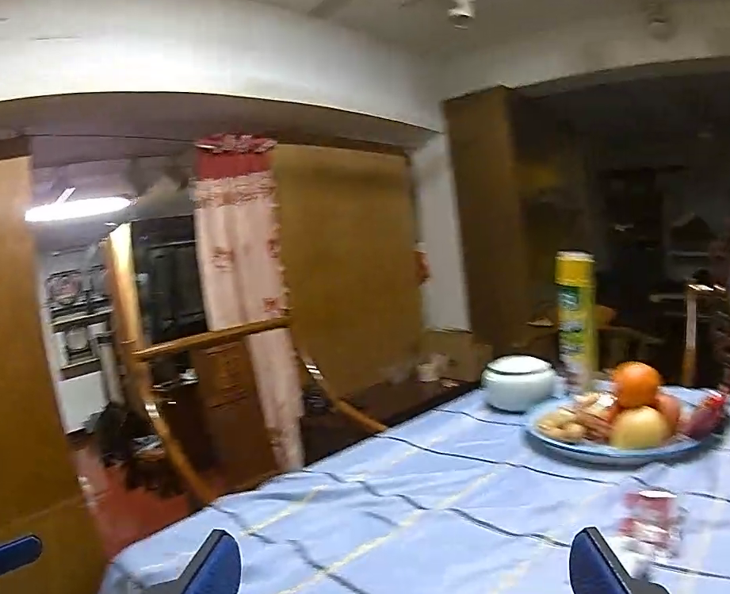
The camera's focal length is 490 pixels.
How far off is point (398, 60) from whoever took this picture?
2576 millimetres
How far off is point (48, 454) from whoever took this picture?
1456 millimetres
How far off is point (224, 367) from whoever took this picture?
1329 millimetres
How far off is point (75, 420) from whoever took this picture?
4187 millimetres
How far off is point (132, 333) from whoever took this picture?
3723 millimetres
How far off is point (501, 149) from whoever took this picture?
2594 millimetres
